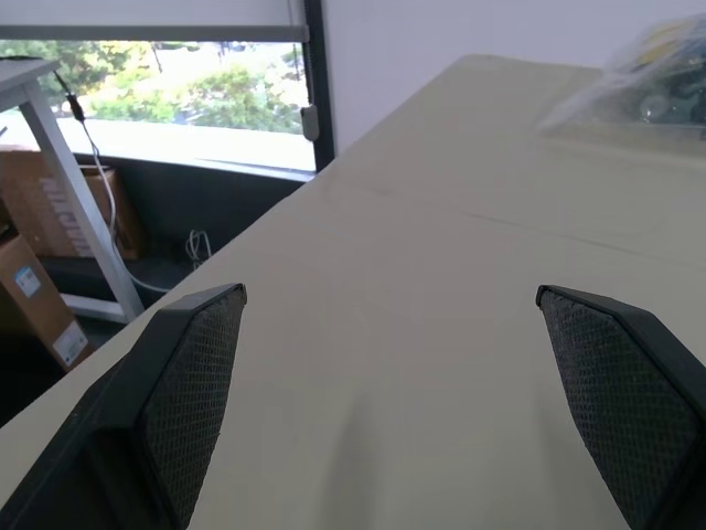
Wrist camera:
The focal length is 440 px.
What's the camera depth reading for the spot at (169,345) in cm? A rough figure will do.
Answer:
Approximately 7 cm
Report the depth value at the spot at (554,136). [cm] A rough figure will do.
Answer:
Approximately 40 cm
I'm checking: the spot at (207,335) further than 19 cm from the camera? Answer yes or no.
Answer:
No
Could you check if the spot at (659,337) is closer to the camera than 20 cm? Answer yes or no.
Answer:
Yes
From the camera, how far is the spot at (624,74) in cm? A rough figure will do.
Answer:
Approximately 43 cm
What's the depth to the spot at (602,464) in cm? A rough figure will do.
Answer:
Approximately 8 cm
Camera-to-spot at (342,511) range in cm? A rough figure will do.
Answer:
Approximately 15 cm
